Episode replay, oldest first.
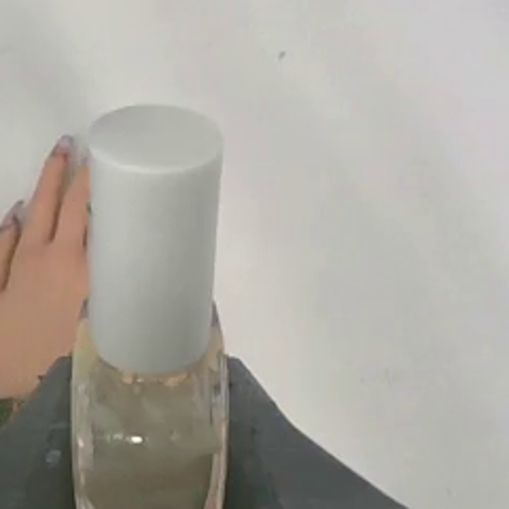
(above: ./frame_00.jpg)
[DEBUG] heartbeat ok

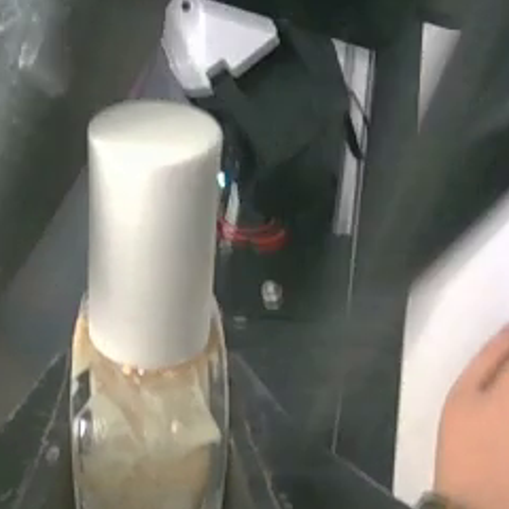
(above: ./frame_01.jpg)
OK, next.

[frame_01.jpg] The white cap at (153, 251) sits ten centimetres from the camera.
